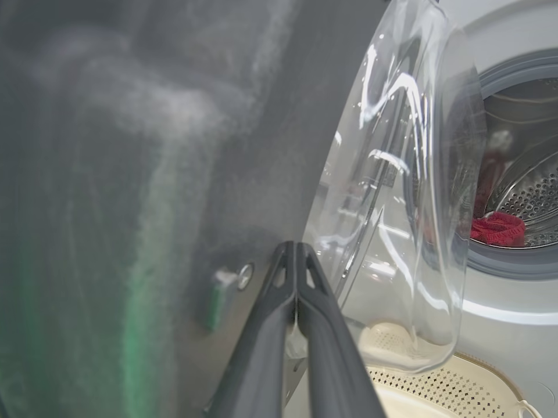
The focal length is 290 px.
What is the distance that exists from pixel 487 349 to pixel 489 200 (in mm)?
391

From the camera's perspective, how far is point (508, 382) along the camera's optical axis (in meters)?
0.422

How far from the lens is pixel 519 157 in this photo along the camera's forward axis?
62.2 centimetres

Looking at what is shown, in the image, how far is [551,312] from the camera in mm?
394

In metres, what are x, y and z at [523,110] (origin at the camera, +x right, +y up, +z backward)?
(0.534, 0.218, -0.578)

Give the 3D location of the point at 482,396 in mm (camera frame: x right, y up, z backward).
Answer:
(362, -335, -450)

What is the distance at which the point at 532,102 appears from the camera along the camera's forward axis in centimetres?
56.2

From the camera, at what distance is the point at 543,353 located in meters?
0.407

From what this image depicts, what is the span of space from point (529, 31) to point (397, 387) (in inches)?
24.05

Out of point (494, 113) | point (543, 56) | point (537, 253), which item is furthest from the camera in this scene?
point (494, 113)

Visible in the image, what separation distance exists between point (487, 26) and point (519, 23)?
0.035 meters

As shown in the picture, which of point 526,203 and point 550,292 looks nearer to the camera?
point 550,292

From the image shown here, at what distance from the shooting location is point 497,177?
0.659m

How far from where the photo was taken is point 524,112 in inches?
22.92

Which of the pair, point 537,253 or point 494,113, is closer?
point 537,253

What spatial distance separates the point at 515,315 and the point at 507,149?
0.413m

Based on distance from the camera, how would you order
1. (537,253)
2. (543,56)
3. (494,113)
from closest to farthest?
(543,56) → (537,253) → (494,113)

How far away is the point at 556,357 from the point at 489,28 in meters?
0.506

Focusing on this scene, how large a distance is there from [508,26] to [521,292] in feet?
1.257

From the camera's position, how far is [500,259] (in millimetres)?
419

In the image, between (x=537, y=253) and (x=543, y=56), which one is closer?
(x=543, y=56)

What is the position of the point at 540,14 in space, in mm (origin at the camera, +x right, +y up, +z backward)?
(305, 230, -306)

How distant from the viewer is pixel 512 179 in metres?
0.642
